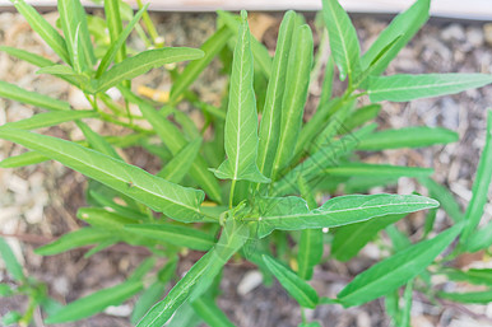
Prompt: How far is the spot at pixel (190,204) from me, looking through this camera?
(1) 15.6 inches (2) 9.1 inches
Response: 1

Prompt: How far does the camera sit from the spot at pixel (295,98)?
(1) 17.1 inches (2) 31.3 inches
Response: 1

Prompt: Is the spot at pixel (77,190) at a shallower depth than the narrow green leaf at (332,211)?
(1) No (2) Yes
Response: 1

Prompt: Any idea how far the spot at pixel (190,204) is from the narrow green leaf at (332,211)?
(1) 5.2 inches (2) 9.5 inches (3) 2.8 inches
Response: 3

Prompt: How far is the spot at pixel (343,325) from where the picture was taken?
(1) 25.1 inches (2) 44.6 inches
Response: 1

